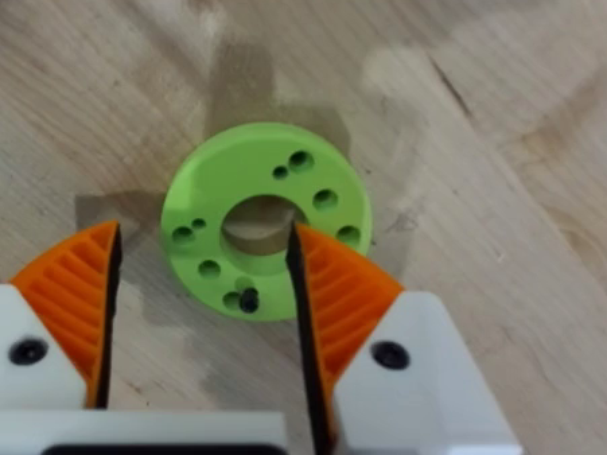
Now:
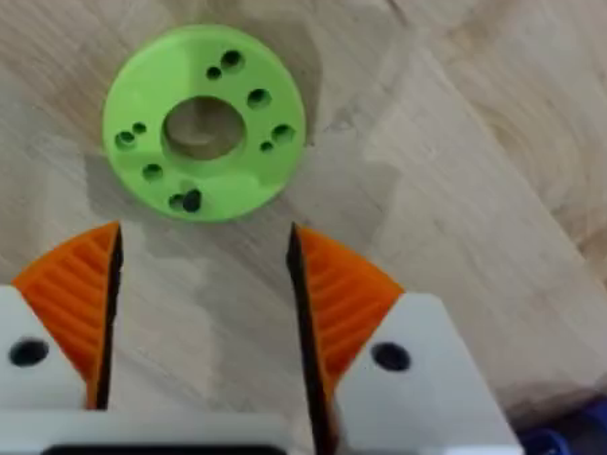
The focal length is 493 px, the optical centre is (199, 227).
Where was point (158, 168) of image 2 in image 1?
[214, 265]
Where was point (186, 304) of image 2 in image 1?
[230, 404]
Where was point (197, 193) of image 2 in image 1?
[253, 291]
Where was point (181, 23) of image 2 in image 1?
[245, 121]
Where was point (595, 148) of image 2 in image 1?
out of view
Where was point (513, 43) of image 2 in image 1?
[589, 150]
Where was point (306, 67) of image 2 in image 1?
[371, 168]
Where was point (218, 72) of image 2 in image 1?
[285, 171]
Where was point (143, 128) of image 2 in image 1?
[202, 224]
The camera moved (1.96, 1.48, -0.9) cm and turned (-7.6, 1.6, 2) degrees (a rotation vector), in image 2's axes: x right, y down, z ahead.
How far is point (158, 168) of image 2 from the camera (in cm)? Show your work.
In image 1: (214, 265)
Lens distortion: small
Without the rotation = (214, 265) rotated by (7.6, -1.6, -2) degrees = (200, 199)
Disparity in x = 200 - 158 = 42 px
Pixels from centre = 200 - 199 = 1 px
Depth = (focal length * move right - pixels from centre * move ahead) / disparity = (493 * 1.96 - 1 * (-0.9)) / 42 = (966.28 - (-0.9)) / 42 = 967.18 / 42 = 23.0 cm
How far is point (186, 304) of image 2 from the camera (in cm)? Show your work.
In image 1: (230, 404)
Lens distortion: small
Without the rotation = (230, 404) rotated by (7.6, -1.6, -2) degrees = (220, 332)
Disparity in x = 220 - 186 = 34 px
Pixels from centre = 220 - 199 = 21 px
Depth = (focal length * move right - pixels from centre * move ahead) / disparity = (493 * 1.96 - 21 * (-0.9)) / 34 = (966.28 - (-18.9)) / 34 = 985.18 / 34 = 29.0 cm
